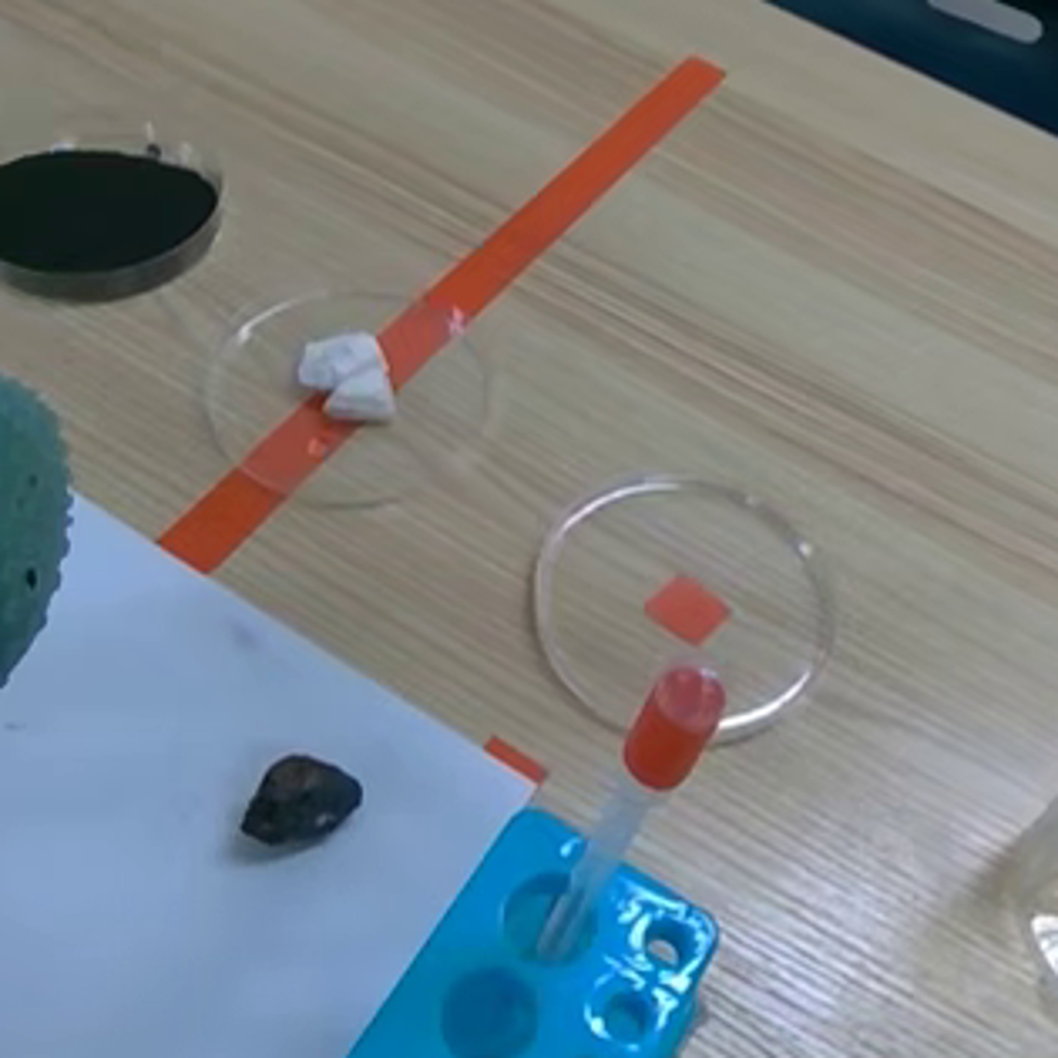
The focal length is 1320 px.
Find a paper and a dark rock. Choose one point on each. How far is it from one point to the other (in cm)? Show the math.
Paper: at (38, 995), depth: about 29.8 cm
Dark rock: at (307, 797), depth: about 32.3 cm
Offset across the image: about 6.7 cm
Depth offset = 32.3 - 29.8 = 2.5 cm
Distance = sqrt(offset across the image^2 + depth offset^2) = sqrt(6.7^2 + 2.5^2) = 7.2 cm
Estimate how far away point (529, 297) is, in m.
0.470
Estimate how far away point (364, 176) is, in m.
0.495
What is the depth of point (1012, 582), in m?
0.428
